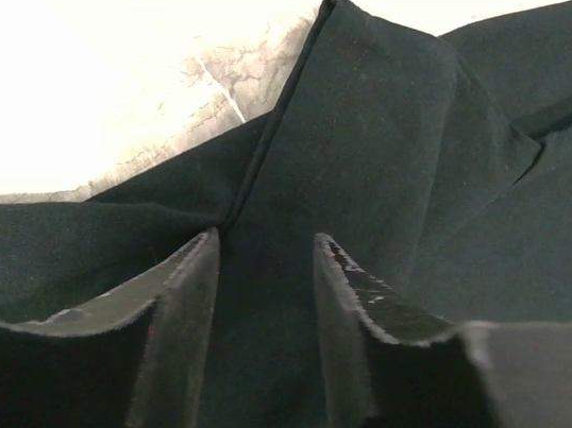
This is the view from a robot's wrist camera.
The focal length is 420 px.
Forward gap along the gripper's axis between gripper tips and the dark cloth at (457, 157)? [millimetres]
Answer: Roughly 49 millimetres ahead of the tips.
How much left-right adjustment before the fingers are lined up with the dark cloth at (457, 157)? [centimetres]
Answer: 8.3 centimetres right or so.
